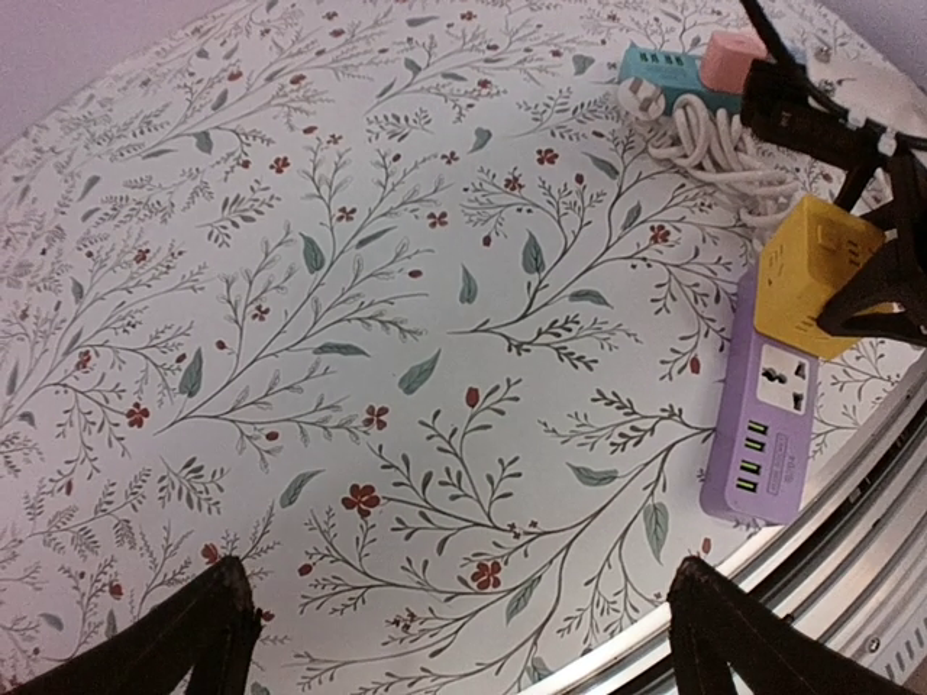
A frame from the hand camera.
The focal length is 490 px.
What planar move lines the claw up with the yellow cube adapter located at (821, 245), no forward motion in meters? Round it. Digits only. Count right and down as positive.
+0.18, -0.05
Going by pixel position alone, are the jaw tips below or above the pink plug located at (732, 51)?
below
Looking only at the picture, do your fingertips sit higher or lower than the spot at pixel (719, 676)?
higher
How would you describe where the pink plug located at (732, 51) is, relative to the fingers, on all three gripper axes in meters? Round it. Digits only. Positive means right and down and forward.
+0.19, -0.16, +0.28
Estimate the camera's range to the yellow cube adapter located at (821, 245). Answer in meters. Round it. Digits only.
0.19
